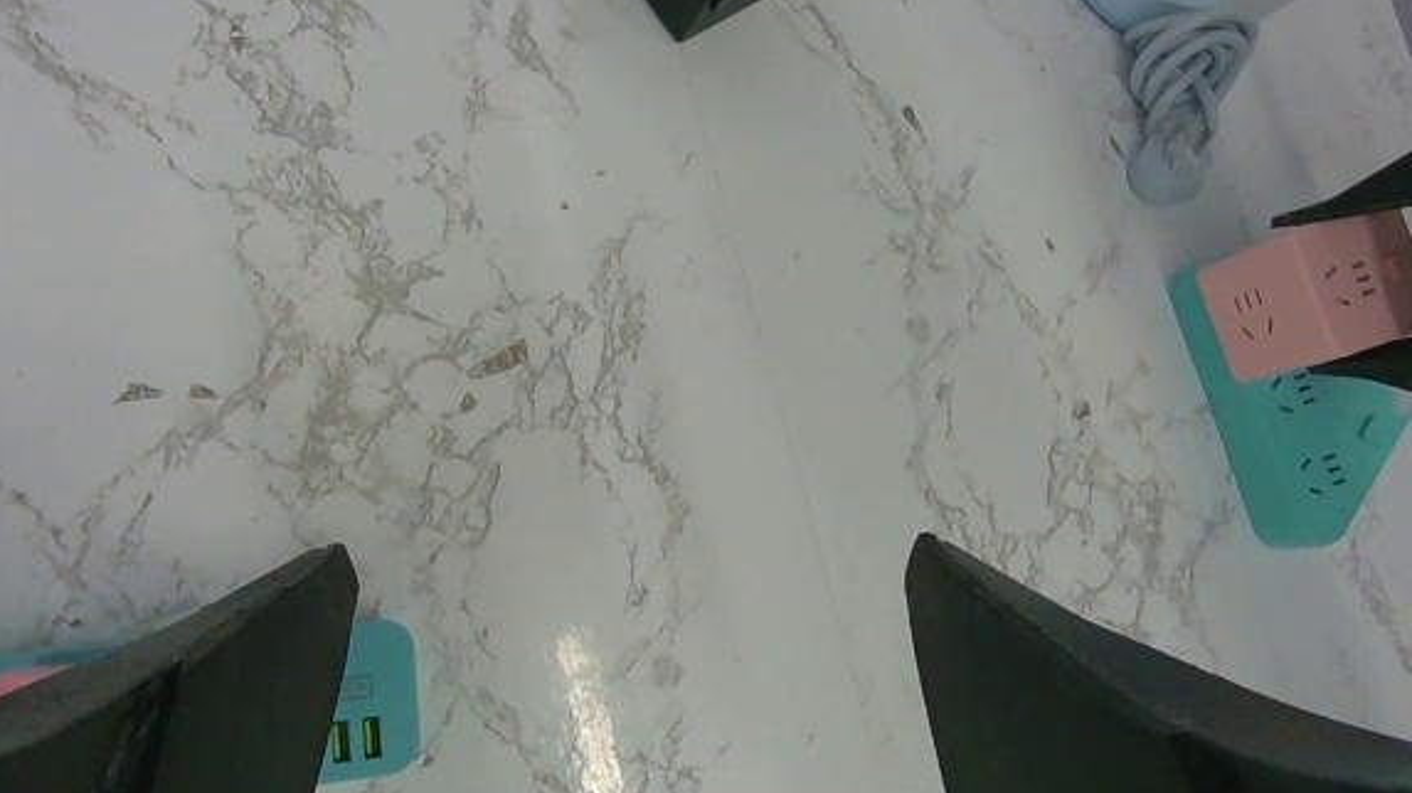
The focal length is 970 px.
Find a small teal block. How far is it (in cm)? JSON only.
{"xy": [1309, 439], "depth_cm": 46.6}
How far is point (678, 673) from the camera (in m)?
0.372
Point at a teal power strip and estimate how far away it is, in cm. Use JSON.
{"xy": [373, 740], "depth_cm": 30.2}
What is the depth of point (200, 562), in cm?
32.2
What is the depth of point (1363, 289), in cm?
41.1
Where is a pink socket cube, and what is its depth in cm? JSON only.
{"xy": [1317, 296], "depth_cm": 41.1}
